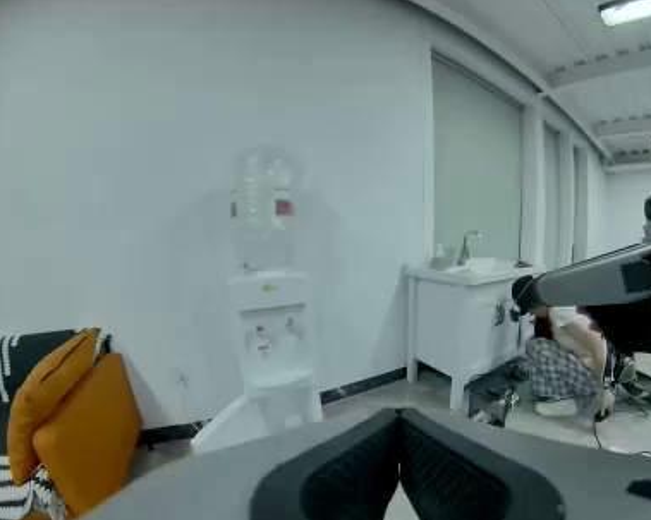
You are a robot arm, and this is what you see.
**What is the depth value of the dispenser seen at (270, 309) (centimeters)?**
96.1 cm

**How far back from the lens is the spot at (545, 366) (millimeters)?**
1015 mm

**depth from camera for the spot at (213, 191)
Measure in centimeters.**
122.5 cm

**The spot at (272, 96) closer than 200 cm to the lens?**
Yes

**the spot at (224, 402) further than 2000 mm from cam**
No

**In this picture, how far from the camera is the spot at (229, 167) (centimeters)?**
124.1 cm

